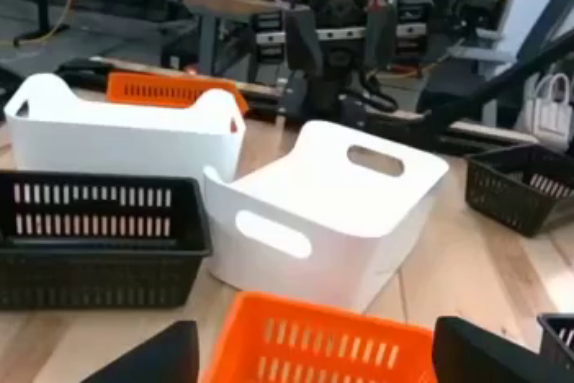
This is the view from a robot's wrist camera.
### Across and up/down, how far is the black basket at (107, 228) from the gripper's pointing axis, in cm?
13.5 centimeters left; 6.8 centimeters down

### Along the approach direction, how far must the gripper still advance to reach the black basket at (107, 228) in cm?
Around 29.4 centimeters

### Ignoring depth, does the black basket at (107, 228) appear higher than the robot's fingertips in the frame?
Yes

